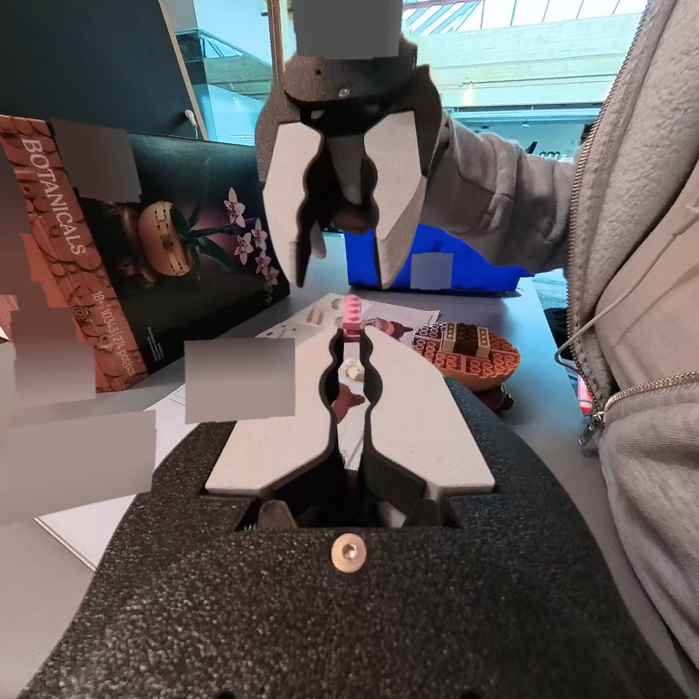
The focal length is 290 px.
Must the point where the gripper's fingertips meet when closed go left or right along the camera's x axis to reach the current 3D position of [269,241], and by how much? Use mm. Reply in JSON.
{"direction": "left", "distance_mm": 105}

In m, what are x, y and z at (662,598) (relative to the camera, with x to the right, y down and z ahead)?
(0.133, 0.106, 0.125)

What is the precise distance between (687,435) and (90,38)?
548 millimetres

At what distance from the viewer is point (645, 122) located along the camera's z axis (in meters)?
0.17

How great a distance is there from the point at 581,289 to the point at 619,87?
0.12m

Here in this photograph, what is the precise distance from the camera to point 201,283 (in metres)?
0.30

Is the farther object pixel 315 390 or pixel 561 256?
pixel 561 256

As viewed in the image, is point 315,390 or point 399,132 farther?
point 399,132

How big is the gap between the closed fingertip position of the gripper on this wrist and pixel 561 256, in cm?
28.2

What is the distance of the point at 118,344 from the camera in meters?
0.24

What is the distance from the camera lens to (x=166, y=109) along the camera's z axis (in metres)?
0.36

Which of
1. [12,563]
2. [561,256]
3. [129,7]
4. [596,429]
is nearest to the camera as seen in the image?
[12,563]

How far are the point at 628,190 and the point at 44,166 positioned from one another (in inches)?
14.02

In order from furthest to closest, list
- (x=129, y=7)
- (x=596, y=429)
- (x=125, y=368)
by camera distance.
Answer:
(x=129, y=7) → (x=125, y=368) → (x=596, y=429)

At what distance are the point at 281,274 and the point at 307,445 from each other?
388 mm

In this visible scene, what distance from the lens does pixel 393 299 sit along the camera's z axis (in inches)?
18.19

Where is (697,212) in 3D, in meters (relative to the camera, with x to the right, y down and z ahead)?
(0.168, -0.066, 0.142)

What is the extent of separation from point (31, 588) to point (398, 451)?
0.19 m

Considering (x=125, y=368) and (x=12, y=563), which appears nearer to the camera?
(x=12, y=563)

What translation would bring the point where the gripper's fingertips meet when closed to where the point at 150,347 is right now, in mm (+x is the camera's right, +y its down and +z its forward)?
(-183, 7, 125)

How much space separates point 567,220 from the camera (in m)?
0.27

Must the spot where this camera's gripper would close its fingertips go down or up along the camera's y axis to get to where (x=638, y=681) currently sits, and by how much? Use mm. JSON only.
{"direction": "down", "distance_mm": 54}

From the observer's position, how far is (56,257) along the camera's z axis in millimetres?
197

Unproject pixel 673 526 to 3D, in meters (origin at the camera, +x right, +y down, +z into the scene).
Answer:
(0.120, 0.066, 0.108)

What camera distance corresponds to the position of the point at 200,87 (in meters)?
4.10

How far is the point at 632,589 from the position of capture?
0.461ft

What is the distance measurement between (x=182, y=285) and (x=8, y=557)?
21.6 cm
